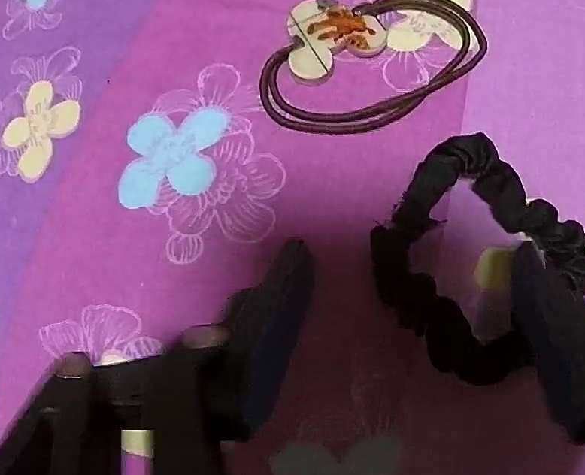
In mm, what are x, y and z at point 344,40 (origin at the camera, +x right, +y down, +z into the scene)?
(16, -67, 148)

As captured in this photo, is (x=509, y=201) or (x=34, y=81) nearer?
(x=509, y=201)

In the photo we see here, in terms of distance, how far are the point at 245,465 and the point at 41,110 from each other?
144 millimetres

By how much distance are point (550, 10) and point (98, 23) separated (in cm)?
19.0

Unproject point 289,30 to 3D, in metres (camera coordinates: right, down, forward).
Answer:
(-0.003, -0.071, 0.150)

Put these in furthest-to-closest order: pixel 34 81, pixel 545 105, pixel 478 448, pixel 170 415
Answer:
1. pixel 34 81
2. pixel 545 105
3. pixel 478 448
4. pixel 170 415

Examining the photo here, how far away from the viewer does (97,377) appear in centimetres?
8.6

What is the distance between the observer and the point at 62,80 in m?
0.163

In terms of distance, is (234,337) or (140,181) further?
(140,181)

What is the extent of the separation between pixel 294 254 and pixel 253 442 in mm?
56

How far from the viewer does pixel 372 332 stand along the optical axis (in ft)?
0.416

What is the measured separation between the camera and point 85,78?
0.162 m

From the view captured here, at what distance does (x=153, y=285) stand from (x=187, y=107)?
60 millimetres

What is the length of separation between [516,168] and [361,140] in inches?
2.01

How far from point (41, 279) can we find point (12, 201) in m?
0.033

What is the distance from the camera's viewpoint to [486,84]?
0.467ft

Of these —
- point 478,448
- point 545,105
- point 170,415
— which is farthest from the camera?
point 545,105

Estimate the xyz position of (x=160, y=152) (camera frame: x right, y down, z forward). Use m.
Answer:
(-0.045, -0.026, 0.149)

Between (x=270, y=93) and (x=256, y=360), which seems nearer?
(x=256, y=360)

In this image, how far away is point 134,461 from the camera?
0.124 m

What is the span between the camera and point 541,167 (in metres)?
0.132

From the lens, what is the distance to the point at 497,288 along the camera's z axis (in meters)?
0.125

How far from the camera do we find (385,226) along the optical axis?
0.133 m
